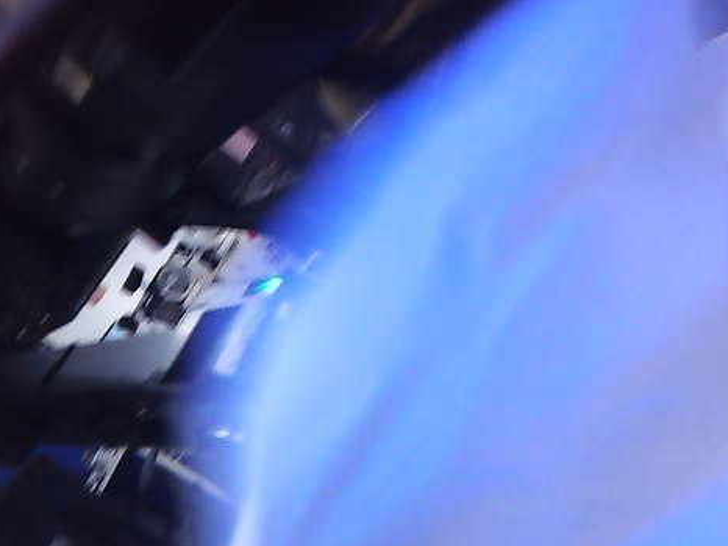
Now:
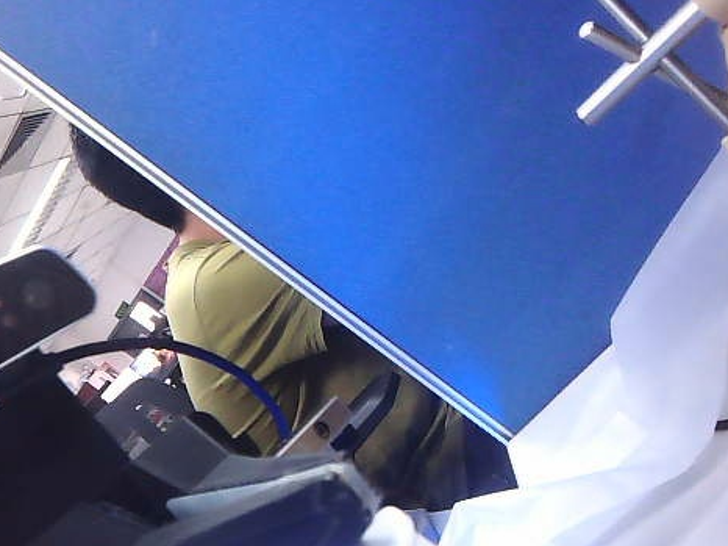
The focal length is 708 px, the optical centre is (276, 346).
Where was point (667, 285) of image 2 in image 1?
out of view
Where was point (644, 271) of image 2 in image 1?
out of view
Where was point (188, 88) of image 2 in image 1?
out of view
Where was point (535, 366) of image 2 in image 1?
out of view
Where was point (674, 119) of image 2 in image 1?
out of view
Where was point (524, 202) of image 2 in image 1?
out of view
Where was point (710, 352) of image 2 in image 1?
out of view
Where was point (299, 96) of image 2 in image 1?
out of view
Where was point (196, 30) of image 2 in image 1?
out of view
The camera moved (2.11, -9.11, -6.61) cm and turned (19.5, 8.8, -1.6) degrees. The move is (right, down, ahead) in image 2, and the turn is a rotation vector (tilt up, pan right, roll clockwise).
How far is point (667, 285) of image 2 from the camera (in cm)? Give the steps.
Match in image 1: out of view, so can't triangulate
Depth by eye ≈ 34.2 cm
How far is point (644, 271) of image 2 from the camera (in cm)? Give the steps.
Match in image 1: out of view, so can't triangulate
Depth by eye ≈ 36.1 cm
